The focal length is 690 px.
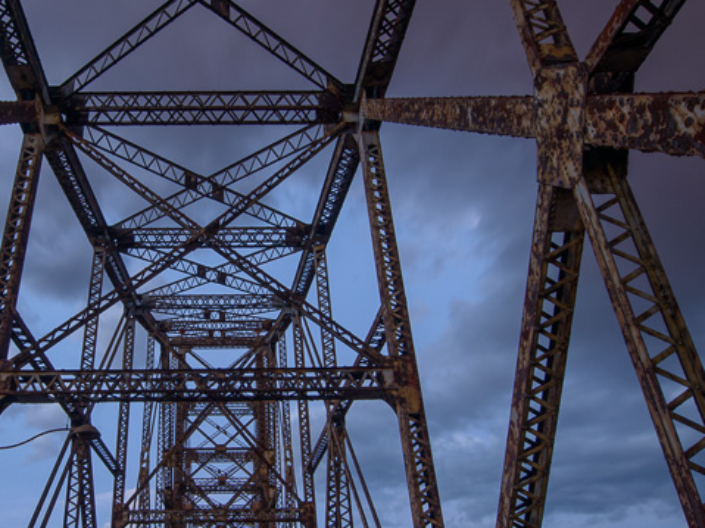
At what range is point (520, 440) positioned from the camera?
6.09 meters

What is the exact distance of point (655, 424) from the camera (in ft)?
15.8

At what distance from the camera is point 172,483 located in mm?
29391

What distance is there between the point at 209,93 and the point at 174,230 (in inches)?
253

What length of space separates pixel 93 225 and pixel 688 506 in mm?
14831

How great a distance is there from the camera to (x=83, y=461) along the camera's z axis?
14.7m

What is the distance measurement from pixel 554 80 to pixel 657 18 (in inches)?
30.9

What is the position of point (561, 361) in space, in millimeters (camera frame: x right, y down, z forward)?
(1628, 821, 6045)

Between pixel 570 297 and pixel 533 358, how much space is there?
1.86ft

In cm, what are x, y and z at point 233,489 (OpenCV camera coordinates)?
(-644, 1200, 3516)

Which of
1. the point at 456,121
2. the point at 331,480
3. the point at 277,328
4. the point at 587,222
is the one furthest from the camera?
the point at 277,328

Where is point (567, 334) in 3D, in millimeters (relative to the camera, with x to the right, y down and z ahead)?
(1660, 600, 6020)

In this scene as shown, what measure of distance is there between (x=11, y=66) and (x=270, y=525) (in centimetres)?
2693

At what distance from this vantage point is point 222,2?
11.7m

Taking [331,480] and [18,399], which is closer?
[18,399]

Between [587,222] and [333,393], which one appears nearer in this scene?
[587,222]

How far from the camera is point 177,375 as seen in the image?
1099 centimetres

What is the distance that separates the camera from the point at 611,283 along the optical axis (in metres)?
5.05

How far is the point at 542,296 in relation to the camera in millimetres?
6051

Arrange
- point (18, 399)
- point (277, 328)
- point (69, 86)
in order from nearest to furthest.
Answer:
point (18, 399) < point (69, 86) < point (277, 328)

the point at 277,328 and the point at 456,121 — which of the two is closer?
the point at 456,121

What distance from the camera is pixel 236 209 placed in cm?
1397

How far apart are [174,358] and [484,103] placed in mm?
24781
